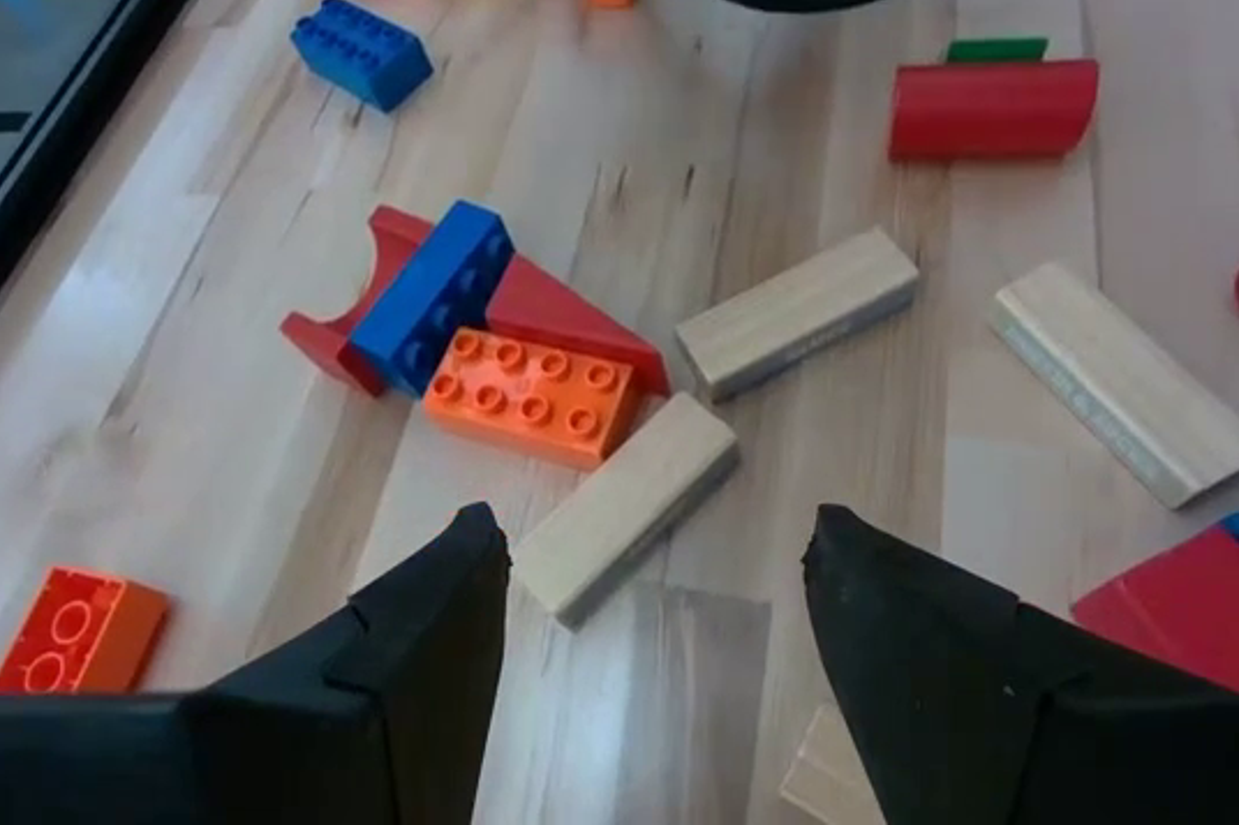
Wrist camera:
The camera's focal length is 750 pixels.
With x growing to the right, is centre_x minus the red block near (x=1002, y=109)'s x less than zero?
Options: no | yes
Answer: yes
Suppose an object were set at the exact midpoint of the red block near (x=1002, y=109) and the orange block near (x=539, y=398). Would it show up left of the red block near (x=1002, y=109) in the image?
Options: yes | no
Answer: yes
